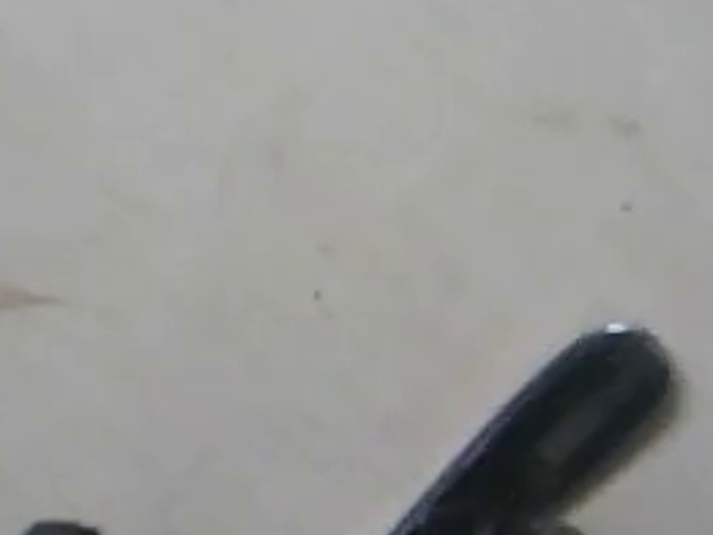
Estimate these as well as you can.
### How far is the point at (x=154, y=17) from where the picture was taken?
~14.3 centimeters

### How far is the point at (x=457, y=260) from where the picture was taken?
~13.9 centimeters

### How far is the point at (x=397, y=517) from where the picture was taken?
~14.2 centimeters

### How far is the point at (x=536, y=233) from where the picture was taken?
~13.8 centimeters

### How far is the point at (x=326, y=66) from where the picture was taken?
~14.0 centimeters

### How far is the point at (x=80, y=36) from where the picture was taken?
~14.4 centimeters

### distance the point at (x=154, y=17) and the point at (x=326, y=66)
~1.9 centimeters

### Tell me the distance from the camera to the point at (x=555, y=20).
~13.7 centimeters

